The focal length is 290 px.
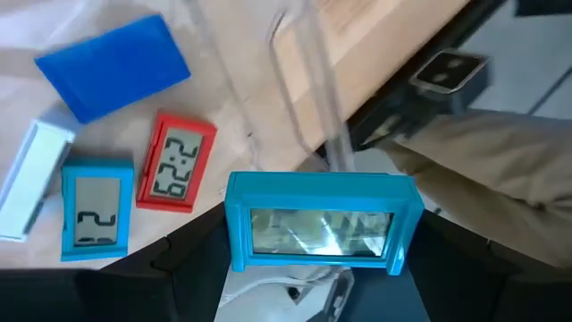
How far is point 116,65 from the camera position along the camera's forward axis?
14.9 cm

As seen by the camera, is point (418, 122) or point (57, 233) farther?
point (418, 122)

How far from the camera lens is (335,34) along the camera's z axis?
221 millimetres

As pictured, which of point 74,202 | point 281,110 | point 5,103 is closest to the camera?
point 5,103

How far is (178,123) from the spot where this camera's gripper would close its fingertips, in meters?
0.123

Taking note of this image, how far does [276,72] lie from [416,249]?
0.161m

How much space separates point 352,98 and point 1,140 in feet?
0.777

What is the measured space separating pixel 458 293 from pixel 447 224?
0.020m

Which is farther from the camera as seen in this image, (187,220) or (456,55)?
(456,55)

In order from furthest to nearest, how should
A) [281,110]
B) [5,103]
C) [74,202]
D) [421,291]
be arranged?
[281,110], [74,202], [5,103], [421,291]

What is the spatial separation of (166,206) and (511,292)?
0.200 meters

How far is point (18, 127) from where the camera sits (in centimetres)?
15.7

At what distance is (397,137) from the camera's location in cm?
26.5

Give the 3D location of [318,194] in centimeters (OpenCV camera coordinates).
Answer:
(0.9, 0.9, 8.9)

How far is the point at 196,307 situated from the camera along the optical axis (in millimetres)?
73

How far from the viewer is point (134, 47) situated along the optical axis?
0.150 m

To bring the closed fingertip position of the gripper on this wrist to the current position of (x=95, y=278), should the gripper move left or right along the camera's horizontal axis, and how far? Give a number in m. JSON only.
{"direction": "left", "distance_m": 0.038}

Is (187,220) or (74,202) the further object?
(187,220)

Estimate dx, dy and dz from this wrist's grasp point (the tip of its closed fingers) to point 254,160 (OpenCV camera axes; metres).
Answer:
(-0.037, -0.022, 0.122)

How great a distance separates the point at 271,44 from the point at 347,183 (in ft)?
0.476

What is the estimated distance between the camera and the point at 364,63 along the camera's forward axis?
0.800ft

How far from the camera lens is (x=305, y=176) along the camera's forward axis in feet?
0.310

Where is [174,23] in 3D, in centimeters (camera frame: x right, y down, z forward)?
(-6.8, -8.4, 17.1)

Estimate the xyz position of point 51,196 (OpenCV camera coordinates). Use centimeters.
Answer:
(-14.5, 2.0, 17.5)

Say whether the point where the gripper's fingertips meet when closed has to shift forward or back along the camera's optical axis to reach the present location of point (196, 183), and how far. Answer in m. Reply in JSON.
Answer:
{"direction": "forward", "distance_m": 0.101}

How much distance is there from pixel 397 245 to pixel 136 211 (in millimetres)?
182

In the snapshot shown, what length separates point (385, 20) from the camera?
0.237m
